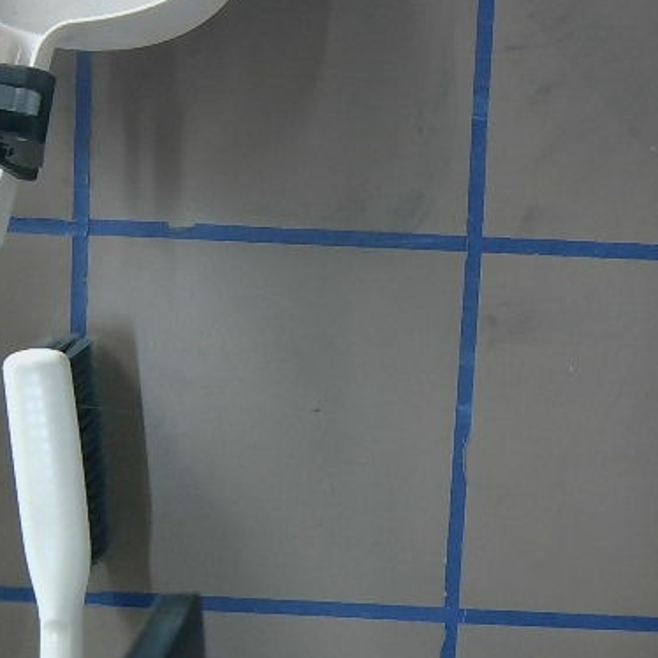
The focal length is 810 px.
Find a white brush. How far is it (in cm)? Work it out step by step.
Position in the image: (37, 373)
Edge pixels: (21, 529), (86, 522)
Apparent size = sqrt((86 - 21)^2 + (529 - 522)^2) = 65 px
Real size ≈ 3.6 cm
Distance = focal length * real size / apparent size = 810 * 3.6 / 65 = 44.9 cm
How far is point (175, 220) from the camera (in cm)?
50.3
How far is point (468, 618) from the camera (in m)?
0.523
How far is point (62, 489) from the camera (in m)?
0.462
